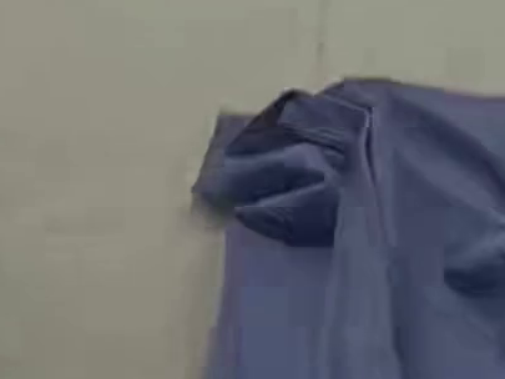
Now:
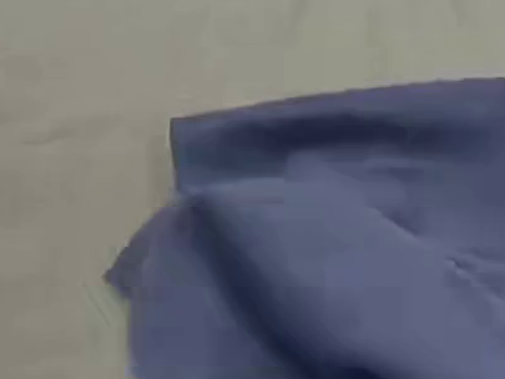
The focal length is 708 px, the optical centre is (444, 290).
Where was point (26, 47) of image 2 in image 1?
[49, 126]
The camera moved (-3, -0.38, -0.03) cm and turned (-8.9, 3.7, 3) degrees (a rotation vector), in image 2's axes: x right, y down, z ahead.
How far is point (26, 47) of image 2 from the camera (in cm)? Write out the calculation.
In image 1: (49, 126)
Lens distortion: too large to triangulate
Estimated depth ≈ 34.2 cm
